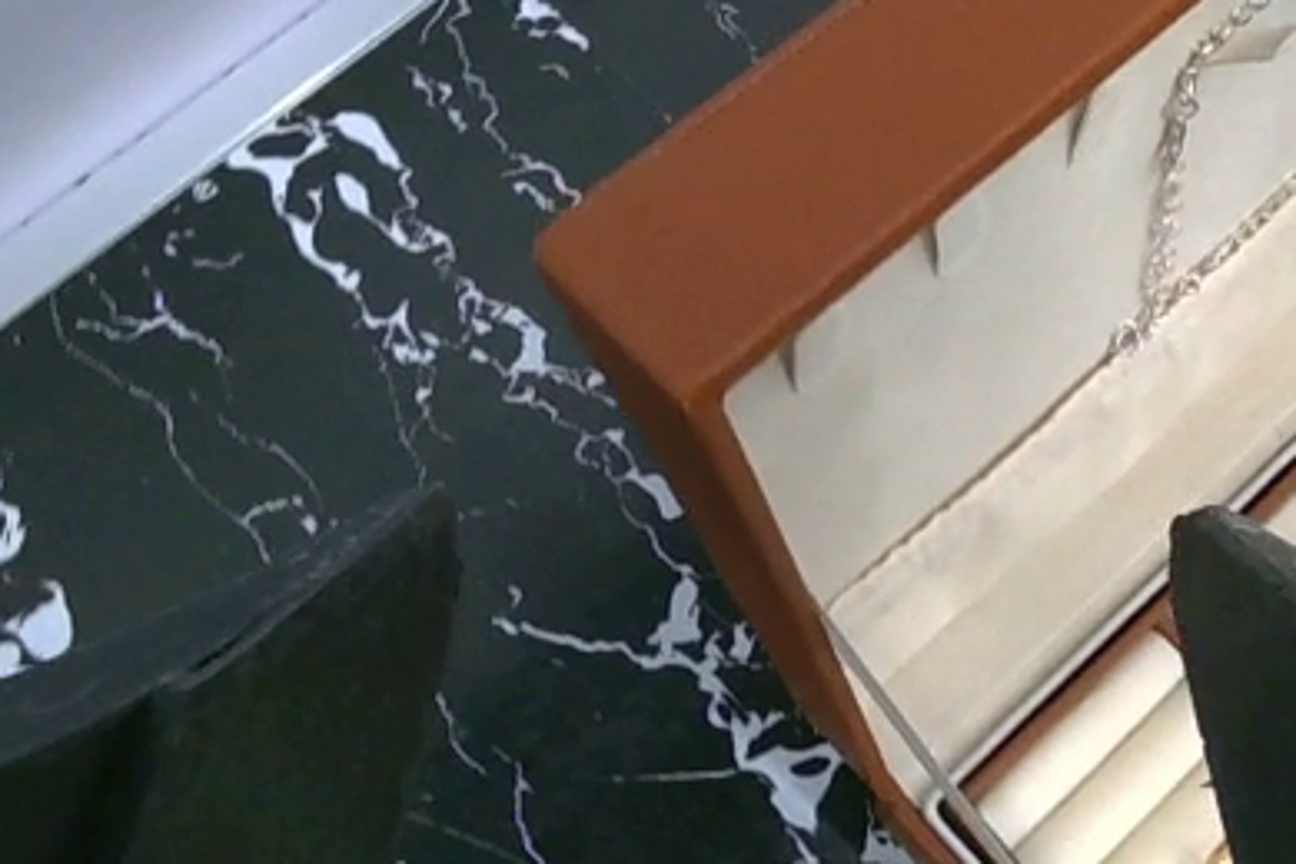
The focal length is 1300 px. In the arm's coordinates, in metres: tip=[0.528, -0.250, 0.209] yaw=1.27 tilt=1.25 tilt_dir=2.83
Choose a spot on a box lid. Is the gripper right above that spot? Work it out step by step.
Box lid: at (878, 257)
Spot straight below the gripper: (814, 599)
Error right in the picture ≈ 0.005 m
Error up in the picture ≈ 0.020 m
Picture right, in the arm's axes = (cos(yaw), sin(yaw)) = (cos(1.27), sin(1.27)) = (0.296, 0.955)
Picture up, in the arm's axes = (-sin(yaw), cos(yaw)) = (-0.955, 0.296)
Move = error right · picture right + error up · picture up = 0.005 · (0.296, 0.955) + 0.020 · (-0.955, 0.296) = (-0.018, 0.011) m
New position = tip + move = (0.528, -0.250) + (-0.018, 0.011) = (0.510, -0.239) m
Distance to move = √((-0.018)² + 0.011²) = 0.021 m
Lined up (within 0.02 m)? 0.021 ≥ 0.02, so no
